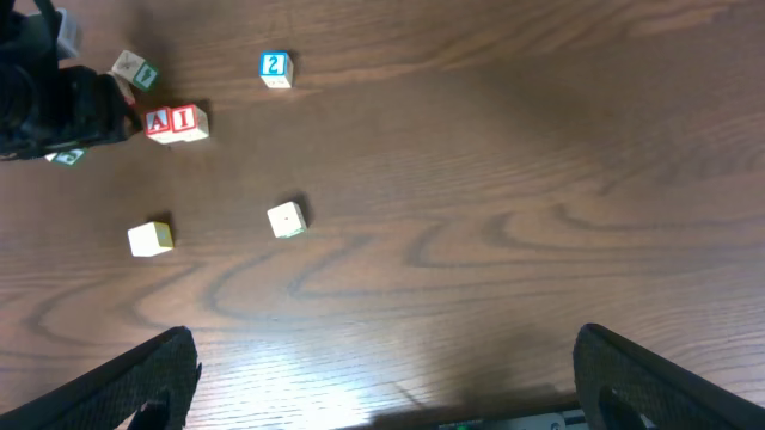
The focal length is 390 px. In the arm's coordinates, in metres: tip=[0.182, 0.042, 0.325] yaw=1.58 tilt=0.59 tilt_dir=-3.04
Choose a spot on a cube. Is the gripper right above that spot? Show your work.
Cube: pixel (275, 59)
Going straight down, the gripper lands at: (398, 293)
Error right in the image ~ -0.140 m
Error up in the image ~ 0.260 m
Image right, in the arm's axes = (cos(yaw), sin(yaw)) = (cos(1.58), sin(1.58)) = (-0.009, 1.000)
Image up, in the arm's axes = (-sin(yaw), cos(yaw)) = (-1.000, -0.009)
Move = error right * image right + error up * image up = -0.140 * (-0.009, 1.000) + 0.260 * (-1.000, -0.009) = (-0.259, -0.142) m
Target = tip + move = (0.182, 0.042) + (-0.259, -0.142) = (-0.077, -0.100) m
Distance to move = sqrt((-0.259)**2 + (-0.142)**2) = 0.295 m
Lined up (within 0.02 m)? 0.295 >= 0.02, so no
